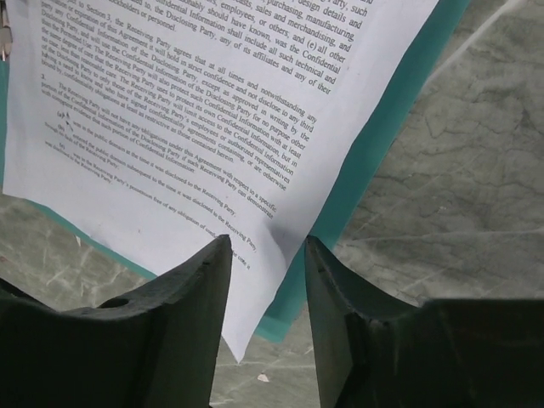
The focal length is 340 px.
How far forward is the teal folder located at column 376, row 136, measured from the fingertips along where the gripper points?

3.7 centimeters

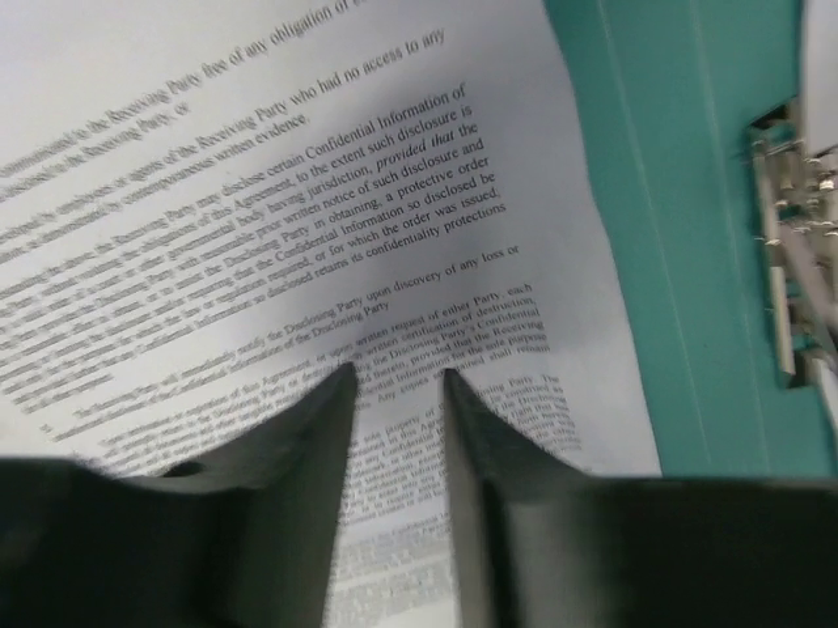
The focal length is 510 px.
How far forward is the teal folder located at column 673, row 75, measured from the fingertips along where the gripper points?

4.7 centimeters

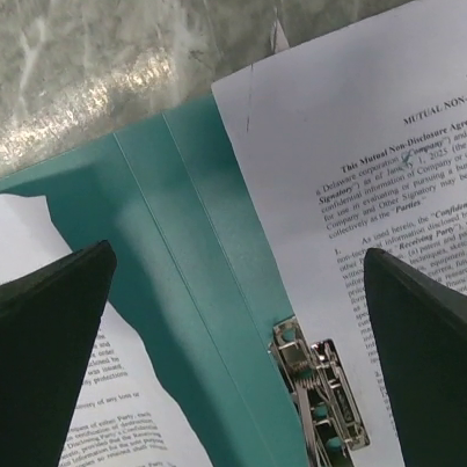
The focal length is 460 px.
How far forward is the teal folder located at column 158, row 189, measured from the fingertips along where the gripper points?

3.9 centimeters

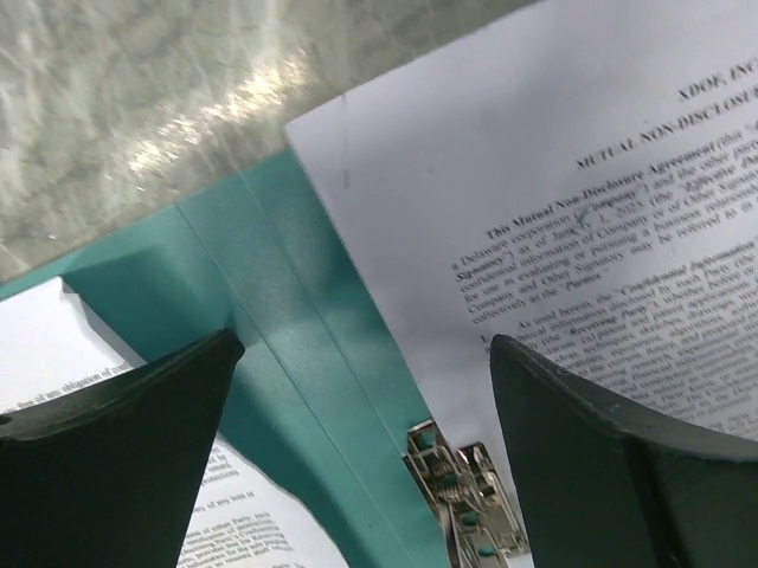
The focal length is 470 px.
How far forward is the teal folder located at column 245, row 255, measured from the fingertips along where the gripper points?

1.3 centimeters

